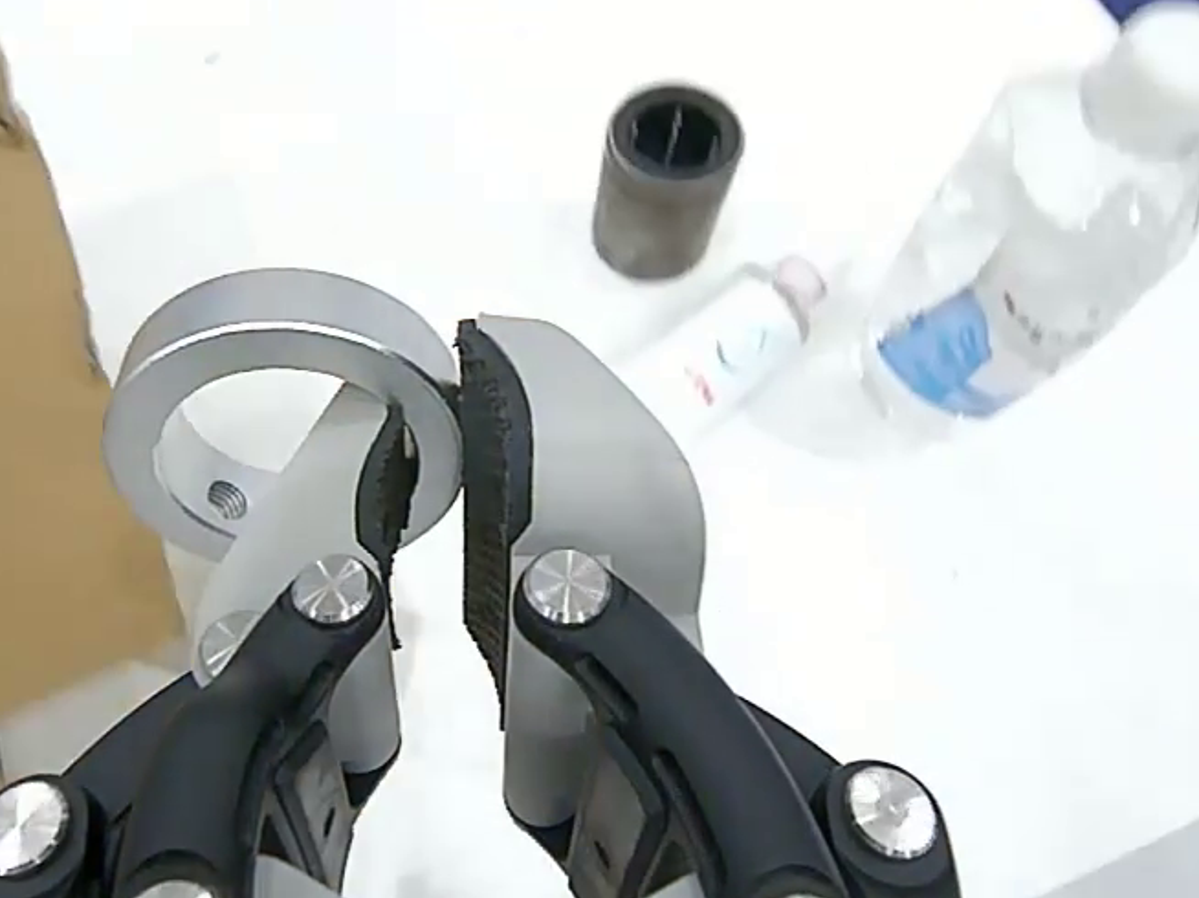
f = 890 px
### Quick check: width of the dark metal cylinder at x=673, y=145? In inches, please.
roughly 2 in

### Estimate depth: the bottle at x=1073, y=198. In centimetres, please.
roughly 24 cm

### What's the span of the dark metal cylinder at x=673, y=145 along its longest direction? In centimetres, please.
roughly 8 cm

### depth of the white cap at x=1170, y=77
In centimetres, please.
roughly 21 cm

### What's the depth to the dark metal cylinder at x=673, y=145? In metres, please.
roughly 0.35 m

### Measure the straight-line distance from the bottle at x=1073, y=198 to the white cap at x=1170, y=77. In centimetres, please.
roughly 4 cm

